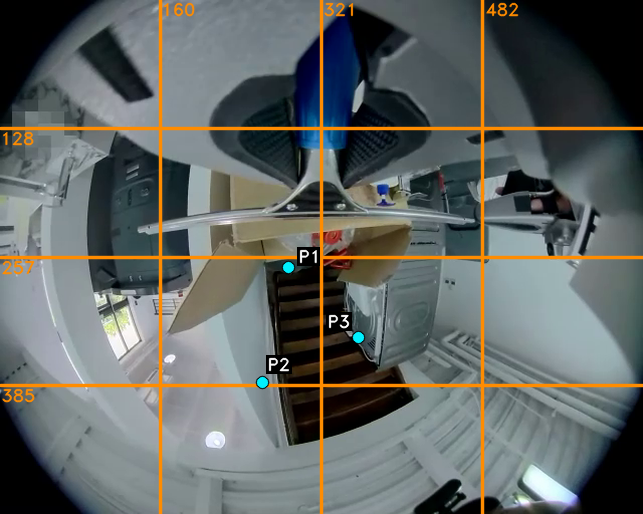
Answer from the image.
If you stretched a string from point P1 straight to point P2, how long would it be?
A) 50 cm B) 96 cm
B
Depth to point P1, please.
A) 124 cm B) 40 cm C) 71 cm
A
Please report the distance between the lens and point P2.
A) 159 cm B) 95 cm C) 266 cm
B
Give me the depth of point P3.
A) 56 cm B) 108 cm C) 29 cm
B
